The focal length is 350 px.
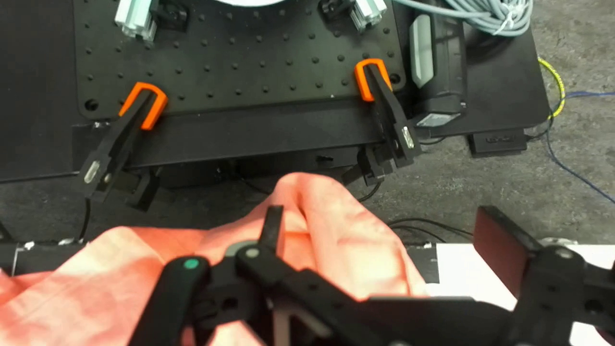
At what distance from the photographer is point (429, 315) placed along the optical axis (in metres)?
0.090

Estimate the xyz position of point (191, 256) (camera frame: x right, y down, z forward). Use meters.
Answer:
(-0.037, 0.026, 0.110)

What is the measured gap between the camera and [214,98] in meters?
0.315

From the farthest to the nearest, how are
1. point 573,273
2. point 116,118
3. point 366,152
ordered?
1. point 366,152
2. point 116,118
3. point 573,273

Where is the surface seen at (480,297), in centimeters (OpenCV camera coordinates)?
(14.7, 10.5, 30.3)

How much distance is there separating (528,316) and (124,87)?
33.2 centimetres

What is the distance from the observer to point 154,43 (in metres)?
0.319

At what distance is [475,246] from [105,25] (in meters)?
0.346

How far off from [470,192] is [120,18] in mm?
964

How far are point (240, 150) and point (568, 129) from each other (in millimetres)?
1155

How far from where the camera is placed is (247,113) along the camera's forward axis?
32.6 cm

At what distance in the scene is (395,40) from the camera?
13.44 inches

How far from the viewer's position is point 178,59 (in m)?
0.318

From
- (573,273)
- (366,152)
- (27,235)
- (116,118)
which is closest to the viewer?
(573,273)

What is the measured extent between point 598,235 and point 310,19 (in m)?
1.142

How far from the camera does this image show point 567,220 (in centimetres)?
102.9

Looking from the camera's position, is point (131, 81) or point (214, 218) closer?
point (131, 81)

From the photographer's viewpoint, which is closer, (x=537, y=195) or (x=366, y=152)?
(x=366, y=152)

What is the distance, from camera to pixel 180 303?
0.300ft

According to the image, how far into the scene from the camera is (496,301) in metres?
0.304

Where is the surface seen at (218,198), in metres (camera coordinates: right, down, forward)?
(-0.257, 0.068, 1.000)

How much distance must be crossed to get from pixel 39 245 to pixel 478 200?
1.010m

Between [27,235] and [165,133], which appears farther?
[27,235]
